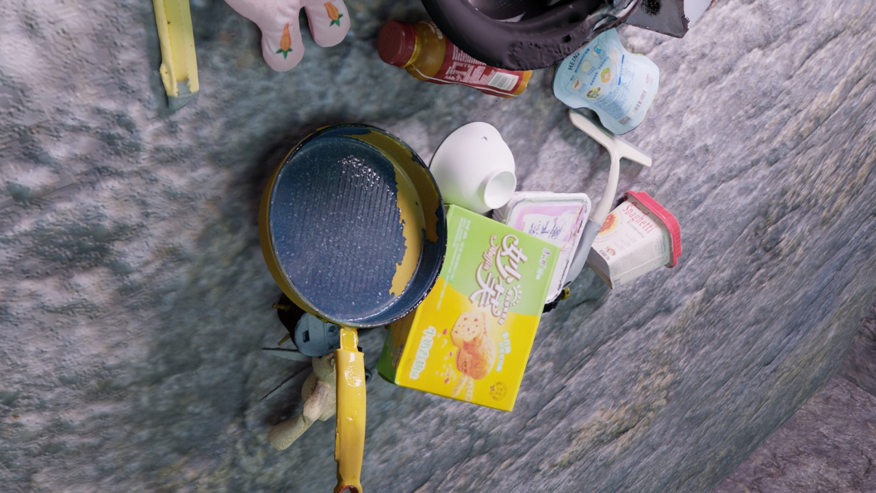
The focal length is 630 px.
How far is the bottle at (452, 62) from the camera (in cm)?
63.9
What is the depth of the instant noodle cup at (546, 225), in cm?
85.4
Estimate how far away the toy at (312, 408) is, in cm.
75.1
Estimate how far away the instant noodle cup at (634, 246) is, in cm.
99.4
